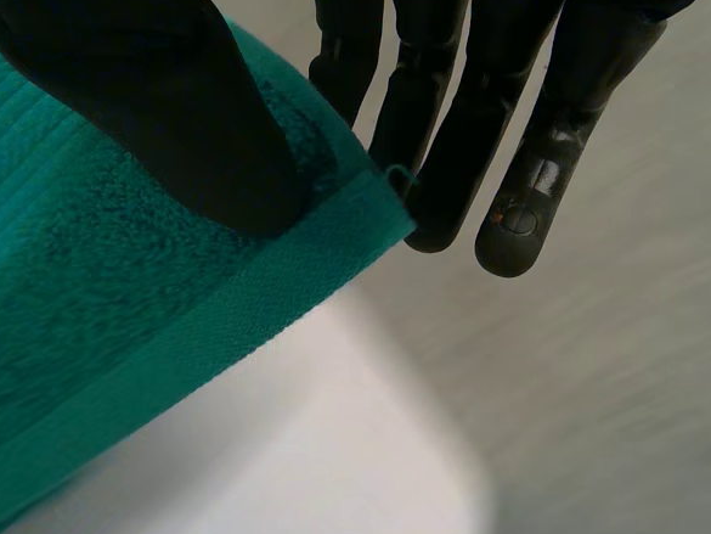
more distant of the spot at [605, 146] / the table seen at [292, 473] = spot at [605, 146]
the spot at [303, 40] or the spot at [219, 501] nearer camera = spot at [219, 501]
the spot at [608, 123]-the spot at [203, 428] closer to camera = spot at [203, 428]
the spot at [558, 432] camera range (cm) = 59.3
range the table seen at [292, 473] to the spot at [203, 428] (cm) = 8.5
